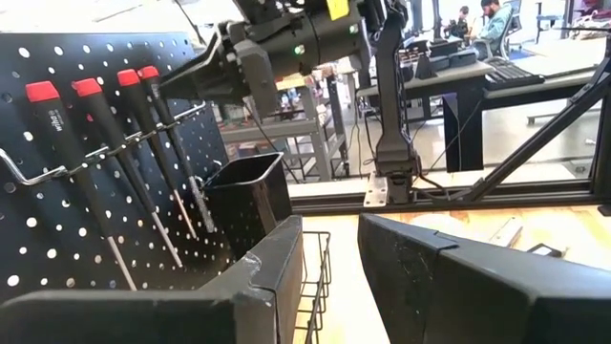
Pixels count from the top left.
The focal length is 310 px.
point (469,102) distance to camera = 105.5 centimeters
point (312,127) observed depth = 214.2 centimeters
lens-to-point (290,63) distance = 30.8 centimeters
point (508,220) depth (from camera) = 55.4 centimeters
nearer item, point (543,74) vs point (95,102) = point (95,102)
